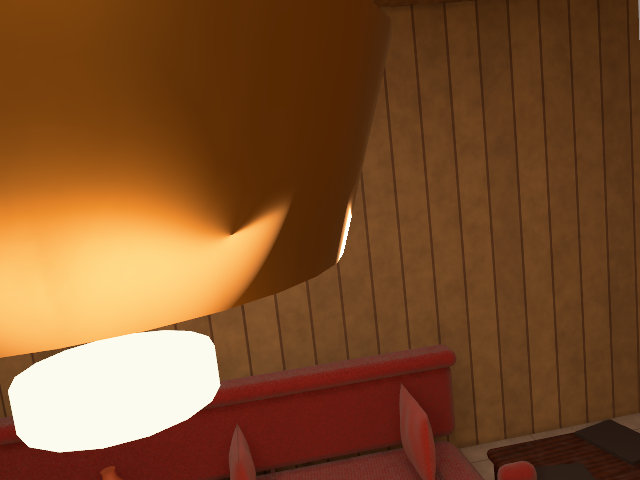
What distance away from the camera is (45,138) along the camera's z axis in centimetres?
25.1

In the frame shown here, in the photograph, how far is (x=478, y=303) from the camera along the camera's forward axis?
153.19 inches

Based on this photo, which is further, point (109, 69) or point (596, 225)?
point (596, 225)

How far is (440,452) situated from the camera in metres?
3.099

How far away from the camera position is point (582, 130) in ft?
12.663

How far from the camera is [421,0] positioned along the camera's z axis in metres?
3.476

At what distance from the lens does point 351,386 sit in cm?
309.0

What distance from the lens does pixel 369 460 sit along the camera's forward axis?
10.168 ft

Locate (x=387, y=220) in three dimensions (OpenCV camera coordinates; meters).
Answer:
(0.452, -0.131, 3.708)

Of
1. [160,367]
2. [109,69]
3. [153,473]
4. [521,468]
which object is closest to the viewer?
[109,69]

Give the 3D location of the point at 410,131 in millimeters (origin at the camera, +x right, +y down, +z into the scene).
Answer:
(598, -717, 3659)

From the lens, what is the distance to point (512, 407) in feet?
13.242

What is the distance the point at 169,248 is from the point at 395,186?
3459 mm

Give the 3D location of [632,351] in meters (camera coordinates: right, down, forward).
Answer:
(2.339, 0.835, 4.144)

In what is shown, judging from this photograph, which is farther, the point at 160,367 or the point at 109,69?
the point at 160,367

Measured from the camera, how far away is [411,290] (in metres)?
3.797

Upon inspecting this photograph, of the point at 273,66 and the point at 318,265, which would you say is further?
the point at 318,265

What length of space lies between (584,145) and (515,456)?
2203 mm

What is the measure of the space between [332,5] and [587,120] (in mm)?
4055

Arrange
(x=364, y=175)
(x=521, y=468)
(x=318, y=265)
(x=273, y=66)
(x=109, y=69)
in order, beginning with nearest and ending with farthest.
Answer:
(x=109, y=69)
(x=273, y=66)
(x=318, y=265)
(x=521, y=468)
(x=364, y=175)

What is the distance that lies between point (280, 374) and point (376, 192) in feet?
4.452

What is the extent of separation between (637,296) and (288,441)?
281.2cm

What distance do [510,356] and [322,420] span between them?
163.7cm
